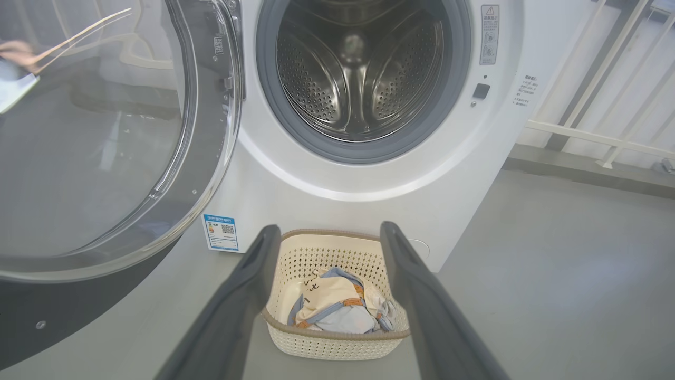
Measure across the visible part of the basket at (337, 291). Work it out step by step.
Physical size ≈ 22.7 cm
Endpoints: (333, 359), (341, 232)
Size in the image = sqrt((341 - 333)^2 + (359 - 232)^2) = 127 px
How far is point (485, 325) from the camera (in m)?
0.559
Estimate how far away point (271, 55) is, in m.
0.373
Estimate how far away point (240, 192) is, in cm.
50.7
